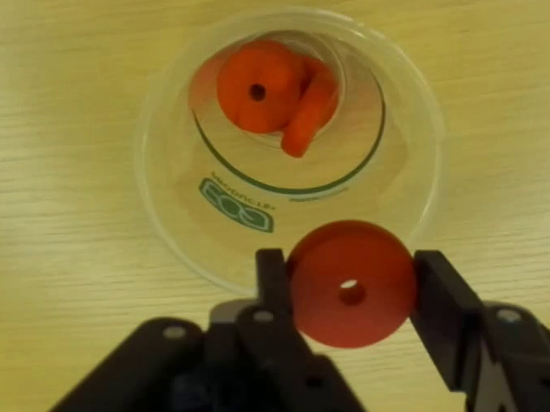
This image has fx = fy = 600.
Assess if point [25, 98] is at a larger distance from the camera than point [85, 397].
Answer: yes
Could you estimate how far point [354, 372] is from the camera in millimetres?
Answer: 355 millimeters
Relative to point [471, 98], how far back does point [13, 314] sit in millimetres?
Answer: 52 millimeters
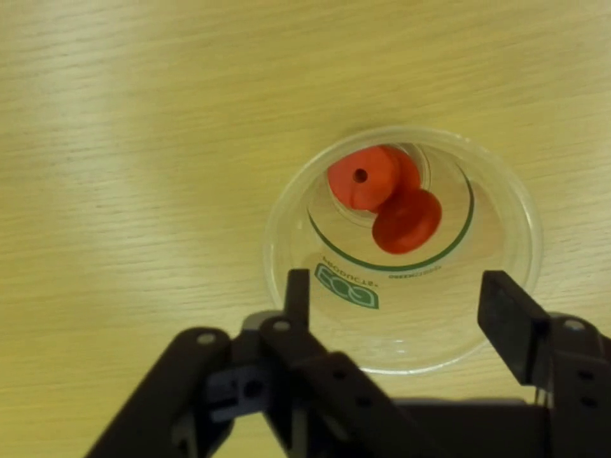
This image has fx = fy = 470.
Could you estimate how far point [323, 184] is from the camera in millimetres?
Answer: 261 millimeters
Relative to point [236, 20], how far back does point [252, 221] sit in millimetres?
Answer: 43 millimeters
